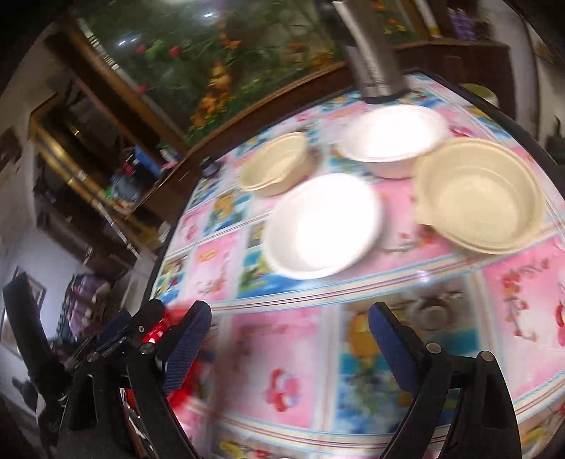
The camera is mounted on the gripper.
<question>For this photo, is pixel (184, 160) or pixel (449, 107) closer to the camera?</question>
<answer>pixel (449, 107)</answer>
<question>Camera-to-pixel (325, 331) range? Give it in cm. Roughly is fine. Spell it out.</question>
<answer>twenty centimetres</answer>
<question>Tell me the distance between pixel (292, 379) and pixel (184, 160). Give it in cm. Roughly is fine. Spell it out.</question>
<answer>one hundred fifty-eight centimetres</answer>
<question>distance from pixel (208, 266) to pixel (423, 196)? Give it in cm. Roughly is fine. Spell it out.</question>
<answer>thirty-four centimetres</answer>
<question>Determine whether pixel (423, 196) or pixel (208, 266) is closer to the camera.</question>
<answer>pixel (423, 196)</answer>
<question>So how far away from us is pixel (231, 392) in this picture? Give it in cm. Roughly is fine. Spell it out.</question>
<answer>twenty centimetres</answer>
<question>In this picture, how far from the camera is pixel (292, 379)? Give it in cm. Roughly is fine. Spell it out.</question>
<answer>eighteen centimetres</answer>
